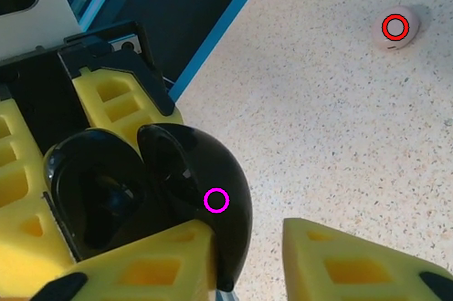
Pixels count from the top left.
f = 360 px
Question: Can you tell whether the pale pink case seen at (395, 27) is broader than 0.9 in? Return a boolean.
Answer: true

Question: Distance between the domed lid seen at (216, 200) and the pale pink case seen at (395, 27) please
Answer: 13.6 in

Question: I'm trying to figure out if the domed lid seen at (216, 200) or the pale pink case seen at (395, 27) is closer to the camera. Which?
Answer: the domed lid

